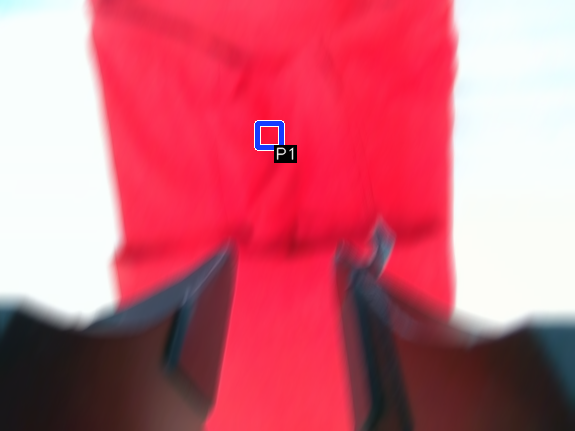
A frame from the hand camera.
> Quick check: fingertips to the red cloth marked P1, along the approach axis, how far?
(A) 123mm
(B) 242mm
(A) 123mm
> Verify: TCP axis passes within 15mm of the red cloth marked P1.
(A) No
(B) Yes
(A) No
